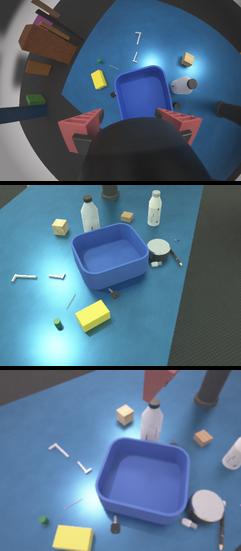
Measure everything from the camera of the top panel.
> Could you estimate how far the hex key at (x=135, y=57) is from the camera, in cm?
42.2
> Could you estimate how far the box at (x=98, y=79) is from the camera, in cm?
44.2
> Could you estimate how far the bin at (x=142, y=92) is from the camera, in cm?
41.5
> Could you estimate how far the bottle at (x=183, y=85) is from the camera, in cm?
24.5
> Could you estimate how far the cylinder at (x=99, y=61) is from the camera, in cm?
45.5
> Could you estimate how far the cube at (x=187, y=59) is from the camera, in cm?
32.0
